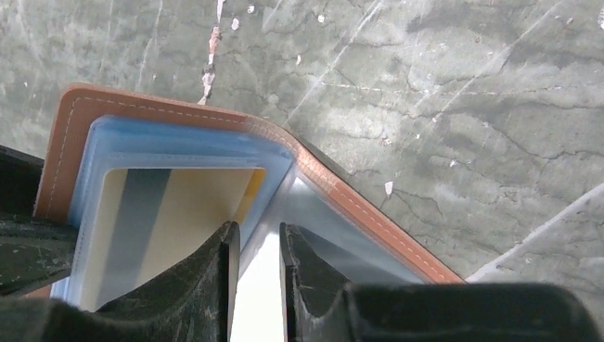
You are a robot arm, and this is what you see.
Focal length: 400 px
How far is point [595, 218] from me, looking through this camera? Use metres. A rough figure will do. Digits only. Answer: 0.10
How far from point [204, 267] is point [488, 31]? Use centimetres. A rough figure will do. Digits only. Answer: 9
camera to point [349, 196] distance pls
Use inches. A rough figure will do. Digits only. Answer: 5
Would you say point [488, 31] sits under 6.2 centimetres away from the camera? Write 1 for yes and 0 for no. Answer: 0
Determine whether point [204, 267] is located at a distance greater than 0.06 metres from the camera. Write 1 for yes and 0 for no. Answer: 1
